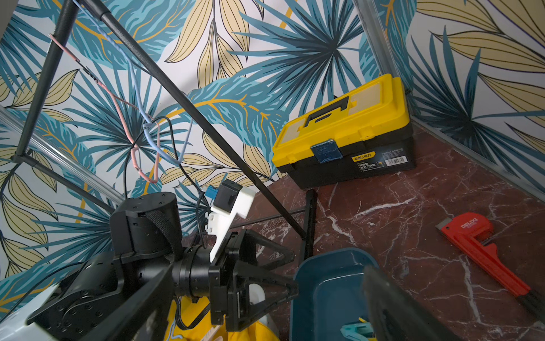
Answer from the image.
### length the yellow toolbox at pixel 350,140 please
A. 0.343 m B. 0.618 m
A. 0.343 m

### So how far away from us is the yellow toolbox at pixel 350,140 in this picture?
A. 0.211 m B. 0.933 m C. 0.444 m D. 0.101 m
C. 0.444 m

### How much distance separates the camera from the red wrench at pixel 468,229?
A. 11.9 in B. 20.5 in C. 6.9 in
A. 11.9 in

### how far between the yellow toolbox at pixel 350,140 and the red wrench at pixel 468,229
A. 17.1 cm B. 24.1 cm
B. 24.1 cm

